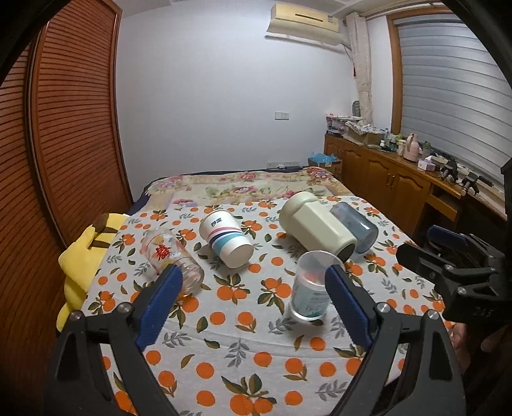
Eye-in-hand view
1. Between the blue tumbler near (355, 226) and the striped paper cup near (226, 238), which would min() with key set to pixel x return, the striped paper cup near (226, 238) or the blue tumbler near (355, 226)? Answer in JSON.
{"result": "the striped paper cup"}
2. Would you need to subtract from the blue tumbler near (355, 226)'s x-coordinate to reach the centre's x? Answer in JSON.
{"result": "yes"}
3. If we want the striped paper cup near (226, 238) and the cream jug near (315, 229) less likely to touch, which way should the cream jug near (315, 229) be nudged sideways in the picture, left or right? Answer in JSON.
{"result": "right"}
